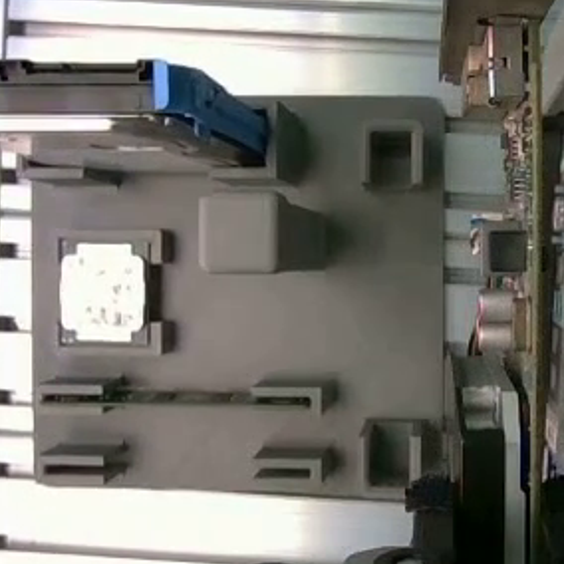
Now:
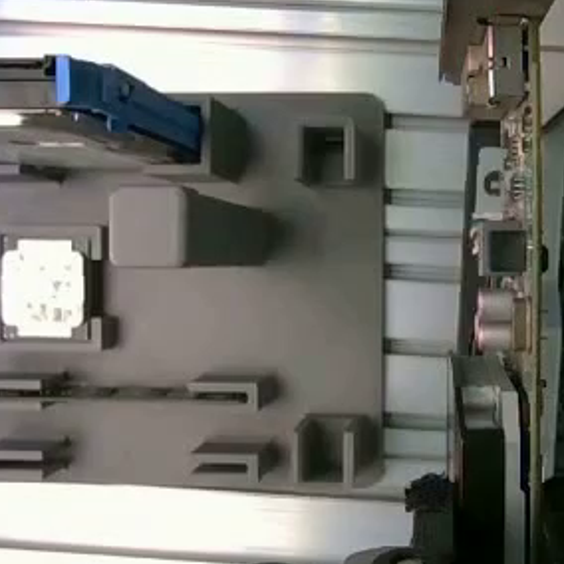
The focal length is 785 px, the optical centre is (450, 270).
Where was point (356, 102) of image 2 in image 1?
[422, 106]
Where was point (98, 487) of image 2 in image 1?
[158, 492]
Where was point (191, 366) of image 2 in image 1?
[250, 370]
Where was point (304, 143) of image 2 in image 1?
[371, 148]
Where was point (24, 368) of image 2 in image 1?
[83, 372]
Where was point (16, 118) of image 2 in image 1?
[107, 122]
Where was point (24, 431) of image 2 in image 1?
[81, 436]
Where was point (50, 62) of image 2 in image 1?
[145, 67]
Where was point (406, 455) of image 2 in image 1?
hidden
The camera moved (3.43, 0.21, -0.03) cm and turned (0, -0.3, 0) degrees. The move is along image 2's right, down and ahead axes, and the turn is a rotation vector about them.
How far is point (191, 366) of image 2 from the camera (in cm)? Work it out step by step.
In image 1: (250, 370)
Lens distortion: small
Corrected for the turn = (250, 370) rotated by (0, 0.3, 0) degrees = (254, 370)
Parallax in x = 254 - 191 = 63 px
Pixels from centre = 254 - 450 = -196 px
Depth = (focal length * move right - pixels from centre * move ahead) / parallax = (785 * 3.43 - (-196) * (-0.03)) / 63 = (2692.55 - 5.88) / 63 = 2686.67 / 63 = 42.6 cm
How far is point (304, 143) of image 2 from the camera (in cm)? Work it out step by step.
In image 1: (371, 148)
Lens distortion: small
Corrected for the turn = (371, 148) rotated by (0, 0.3, 0) degrees = (375, 148)
Parallax in x = 375 - 304 = 71 px
Pixels from centre = 375 - 450 = -75 px
Depth = (focal length * move right - pixels from centre * move ahead) / parallax = (785 * 3.43 - (-75) * (-0.03)) / 71 = (2692.55 - 2.25) / 71 = 2690.3 / 71 = 37.9 cm
